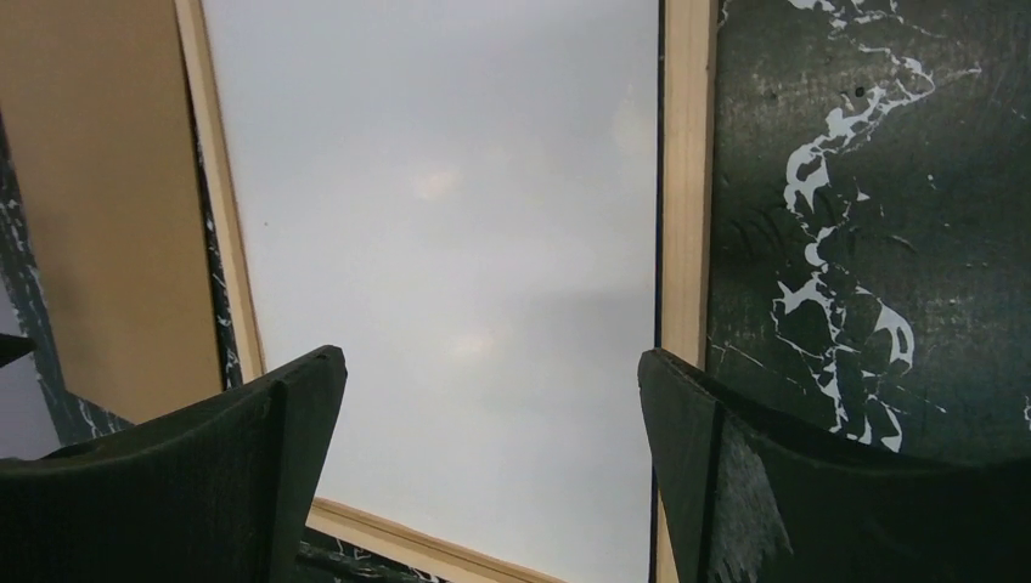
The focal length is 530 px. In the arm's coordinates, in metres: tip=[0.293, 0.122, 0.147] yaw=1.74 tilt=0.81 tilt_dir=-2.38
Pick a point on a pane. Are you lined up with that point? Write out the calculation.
Pane: pixel (441, 122)
Going straight down, the gripper lands at: (632, 279)
Offset right in the image ≈ -0.111 m
Offset up in the image ≈ 0.079 m
Image right, in the arm's axes = (cos(yaw), sin(yaw)) = (cos(1.74), sin(1.74)) = (-0.168, 0.986)
Image up, in the arm's axes = (-sin(yaw), cos(yaw)) = (-0.986, -0.168)
Move = offset right × image right + offset up × image up = -0.111 × (-0.168, 0.986) + 0.079 × (-0.986, -0.168) = (-0.059, -0.123) m
Goal = tip + move = (0.293, 0.122) + (-0.059, -0.123) = (0.234, -0.001) m
Distance to move = √((-0.059)² + (-0.123)²) = 0.136 m
Lined up (within 0.02 m)? 0.136 ≥ 0.02, so no
